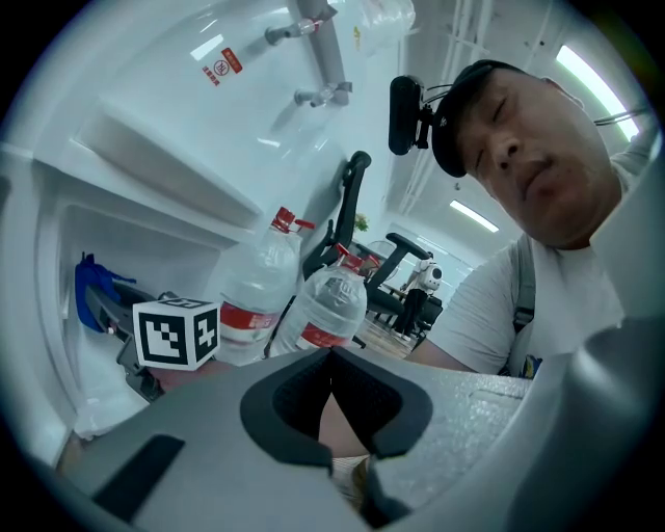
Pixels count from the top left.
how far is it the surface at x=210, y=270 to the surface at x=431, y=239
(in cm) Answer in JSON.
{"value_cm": 455.5}

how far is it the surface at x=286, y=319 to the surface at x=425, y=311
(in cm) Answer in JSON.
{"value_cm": 332.9}

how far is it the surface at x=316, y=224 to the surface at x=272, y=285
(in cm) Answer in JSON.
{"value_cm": 69.6}

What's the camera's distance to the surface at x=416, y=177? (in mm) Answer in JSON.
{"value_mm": 2567}

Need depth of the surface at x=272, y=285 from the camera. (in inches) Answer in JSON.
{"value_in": 14.8}

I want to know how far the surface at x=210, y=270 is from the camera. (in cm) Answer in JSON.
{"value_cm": 23.3}

